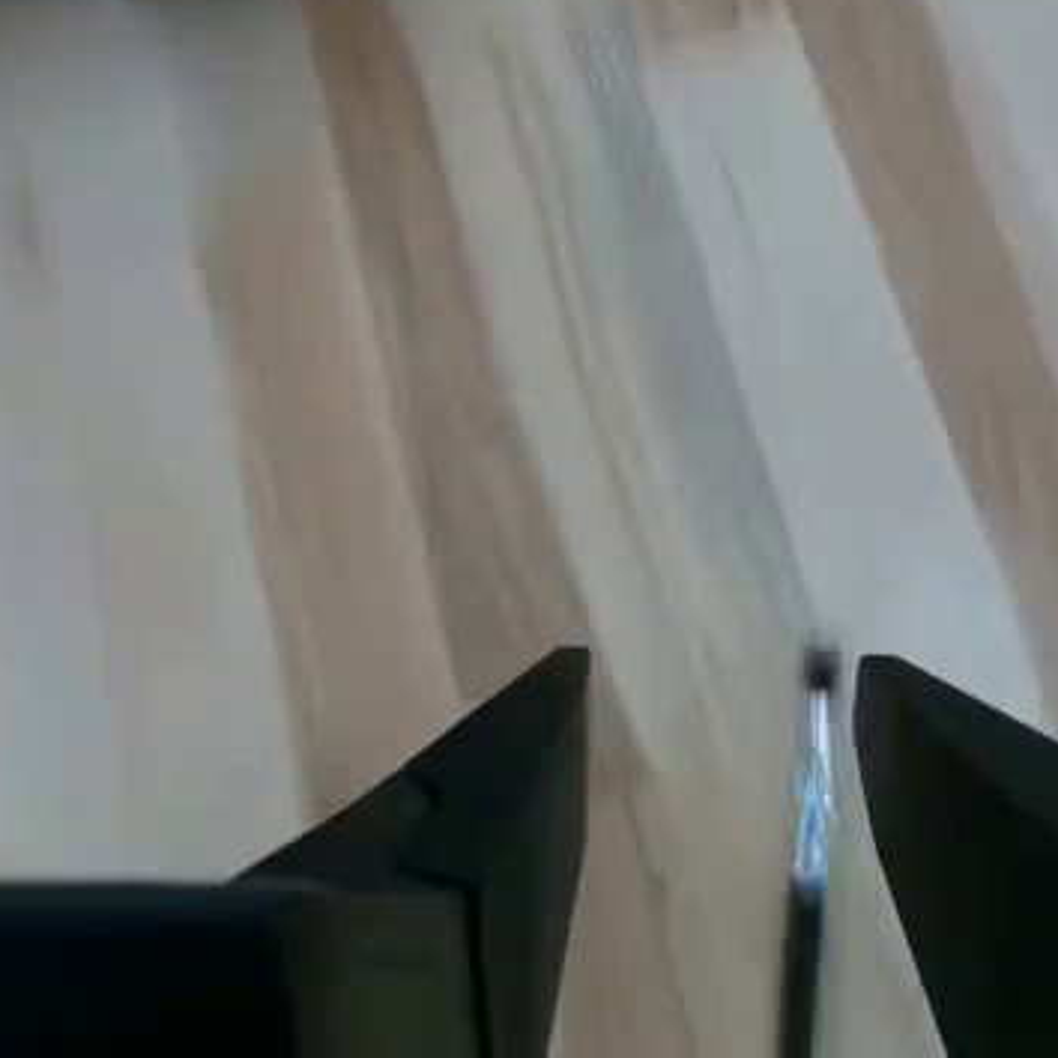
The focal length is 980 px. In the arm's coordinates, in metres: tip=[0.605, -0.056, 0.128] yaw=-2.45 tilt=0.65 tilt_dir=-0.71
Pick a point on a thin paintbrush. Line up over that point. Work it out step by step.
Thin paintbrush: pixel (811, 766)
Spot straight below the gripper: (747, 747)
Offset right in the image ≈ 0.014 m
Offset up in the image ≈ -0.005 m
Image right, in the arm's axes = (cos(yaw), sin(yaw)) = (cos(-2.45), sin(-2.45)) = (-0.770, -0.638)
Image up, in the arm's axes = (-sin(yaw), cos(yaw)) = (0.638, -0.770)
Move = offset right × image right + offset up × image up = 0.014 × (-0.770, -0.638) + (-0.005) × (0.638, -0.770) = (-0.014, -0.005) m
New position = tip + move = (0.605, -0.056) + (-0.014, -0.005) = (0.591, -0.061) m
Distance to move = √((-0.014)² + (-0.005)²) = 0.015 m
Already lined up (within 0.02 m)? 0.015 < 0.02, so yes
